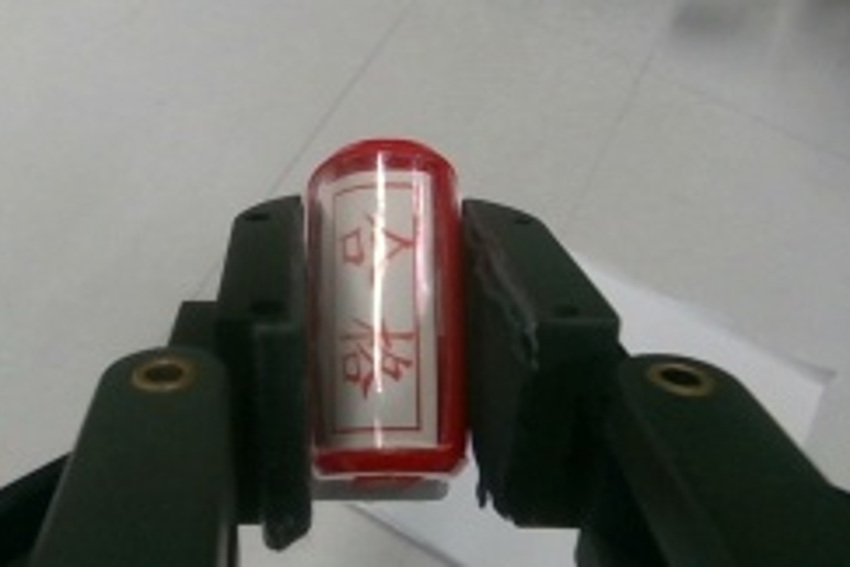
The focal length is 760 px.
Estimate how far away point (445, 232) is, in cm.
10.7
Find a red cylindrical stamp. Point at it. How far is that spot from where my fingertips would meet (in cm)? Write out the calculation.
Where the fingertips would meet: pixel (362, 303), depth ~ 10.8 cm
Red cylindrical stamp: pixel (383, 187), depth ~ 10.6 cm
Ahead = object depth - fingertip depth = 10.6 - 10.8 = -0.2 cm
Right of the fingertips ~ 0.3 cm
Down from the fingertips ~ -1.6 cm
Straight-line distance = sqrt(ahead**2 + right**2 + down**2) = sqrt((-0.2)**2 + 0.3**2 + (-1.6)**2) = 1.6 cm
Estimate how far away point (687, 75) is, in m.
0.292
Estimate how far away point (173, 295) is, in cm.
23.5
